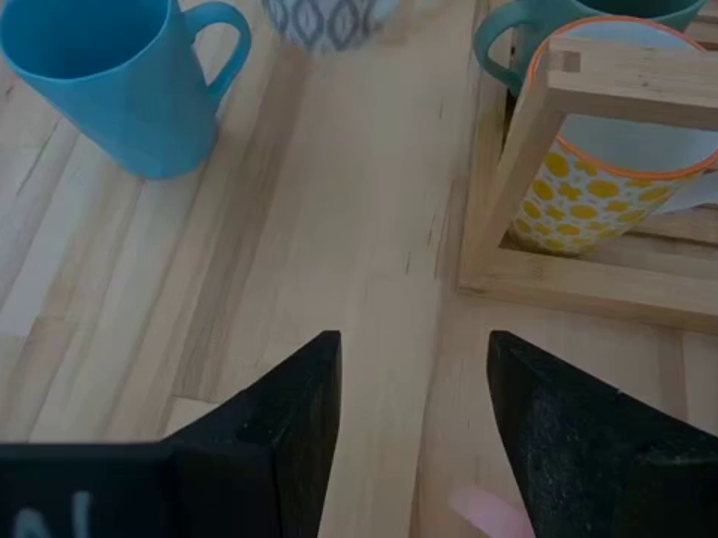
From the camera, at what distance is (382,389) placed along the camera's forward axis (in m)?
0.264

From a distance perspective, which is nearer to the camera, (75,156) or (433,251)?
(433,251)

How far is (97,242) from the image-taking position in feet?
1.004

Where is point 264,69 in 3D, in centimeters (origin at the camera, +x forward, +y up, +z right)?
(35.4, 14.5, -6.9)

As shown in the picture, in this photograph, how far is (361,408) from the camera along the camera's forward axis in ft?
0.854

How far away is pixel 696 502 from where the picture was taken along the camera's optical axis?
0.046 meters

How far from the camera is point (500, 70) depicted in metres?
0.283

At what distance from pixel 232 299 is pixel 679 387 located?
0.256 meters

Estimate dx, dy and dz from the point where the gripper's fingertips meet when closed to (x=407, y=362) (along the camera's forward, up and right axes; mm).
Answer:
(159, -32, 12)

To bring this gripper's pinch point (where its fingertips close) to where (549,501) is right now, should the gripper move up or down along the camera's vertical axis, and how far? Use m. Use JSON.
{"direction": "down", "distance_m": 0.018}

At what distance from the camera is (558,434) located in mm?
73

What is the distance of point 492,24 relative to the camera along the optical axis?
0.253 metres

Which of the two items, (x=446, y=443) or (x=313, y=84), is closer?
(x=446, y=443)

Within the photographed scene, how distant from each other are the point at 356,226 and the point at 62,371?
0.187 metres

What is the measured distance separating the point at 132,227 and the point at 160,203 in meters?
0.023

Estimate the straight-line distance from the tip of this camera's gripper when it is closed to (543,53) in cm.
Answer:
9.3

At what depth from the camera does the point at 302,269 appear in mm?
293

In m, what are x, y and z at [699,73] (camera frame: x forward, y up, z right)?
(0.125, 0.052, 0.091)

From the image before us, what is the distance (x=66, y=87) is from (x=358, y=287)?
0.176m

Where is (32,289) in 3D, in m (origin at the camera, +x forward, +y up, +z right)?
(0.296, -0.012, -0.196)

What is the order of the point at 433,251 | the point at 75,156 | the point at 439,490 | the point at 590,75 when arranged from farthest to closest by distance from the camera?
the point at 75,156 → the point at 433,251 → the point at 439,490 → the point at 590,75

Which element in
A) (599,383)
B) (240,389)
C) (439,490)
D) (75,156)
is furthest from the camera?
(75,156)

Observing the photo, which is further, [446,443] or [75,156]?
[75,156]

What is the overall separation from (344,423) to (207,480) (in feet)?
0.746

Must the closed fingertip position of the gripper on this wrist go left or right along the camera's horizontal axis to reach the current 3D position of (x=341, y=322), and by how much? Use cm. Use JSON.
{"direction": "left", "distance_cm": 2.4}

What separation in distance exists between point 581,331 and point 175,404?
22.9cm

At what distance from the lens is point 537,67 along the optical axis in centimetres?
13.7
